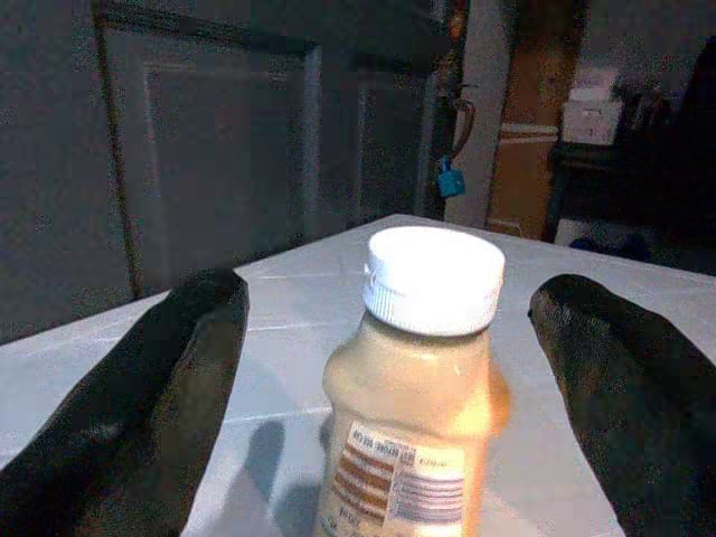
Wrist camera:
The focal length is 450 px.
> What's the distance from my viewpoint to the spot at <445, 468> in centimetres? Leave out the unit.
12.7
> What's the distance from my viewpoint to the spot at <110, 242> in centimetres? Leave out the unit.
37.1
> What's the distance from my viewpoint to the spot at <58, 322> in centimetres? Leave out the unit.
35.2
> What's the distance from my viewpoint to the spot at <329, 314> in centimetres? Leave out the unit.
38.7
> What's the distance from my viewpoint to the spot at <263, 286> in centimetres? Leave out the unit.
43.2
> What's the distance from my viewpoint to the spot at <56, 302> in centimetres? Leave out the unit.
34.6
> Range to the spot at <341, 437> in centimetres? Leave out the unit.
14.0
> How far is the spot at <110, 242> to the spot at <445, 468> in centimetres? Leave out the unit.
34.3
